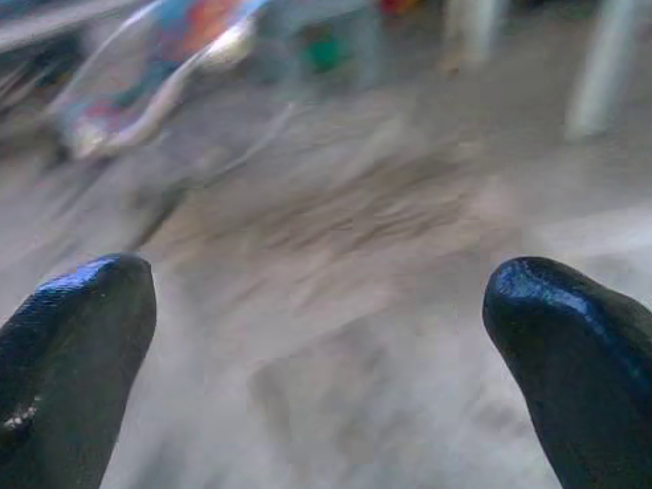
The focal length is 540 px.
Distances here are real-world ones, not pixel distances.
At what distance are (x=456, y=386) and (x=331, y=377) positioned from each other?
0.659 ft

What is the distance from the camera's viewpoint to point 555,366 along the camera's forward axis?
0.274 ft

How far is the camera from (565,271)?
8.8 cm

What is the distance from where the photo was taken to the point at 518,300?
93mm

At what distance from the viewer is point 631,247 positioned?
1017 mm

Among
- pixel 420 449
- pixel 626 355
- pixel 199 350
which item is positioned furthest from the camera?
pixel 199 350

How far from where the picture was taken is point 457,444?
827mm

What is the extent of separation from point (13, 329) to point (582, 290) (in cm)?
7.9

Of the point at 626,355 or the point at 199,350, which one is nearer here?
the point at 626,355

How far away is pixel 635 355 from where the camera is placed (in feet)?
0.23

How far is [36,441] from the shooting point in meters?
0.06

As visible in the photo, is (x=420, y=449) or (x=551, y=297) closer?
(x=551, y=297)

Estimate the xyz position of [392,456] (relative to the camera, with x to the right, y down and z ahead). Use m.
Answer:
(0.100, 0.321, 0.824)

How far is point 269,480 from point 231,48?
913 mm

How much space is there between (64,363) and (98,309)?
0.037ft

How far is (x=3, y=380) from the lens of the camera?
2.35 inches

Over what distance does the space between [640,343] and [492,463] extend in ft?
2.71

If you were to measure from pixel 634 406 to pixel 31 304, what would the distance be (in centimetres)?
7.9

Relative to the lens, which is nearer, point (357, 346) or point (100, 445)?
point (100, 445)

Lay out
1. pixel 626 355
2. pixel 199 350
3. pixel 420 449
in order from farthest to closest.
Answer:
pixel 199 350, pixel 420 449, pixel 626 355

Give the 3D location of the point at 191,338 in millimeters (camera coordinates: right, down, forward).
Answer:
(-250, 174, 991)

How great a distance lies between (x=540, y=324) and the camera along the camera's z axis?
0.09 meters

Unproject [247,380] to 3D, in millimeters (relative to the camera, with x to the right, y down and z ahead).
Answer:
(-136, 233, 919)
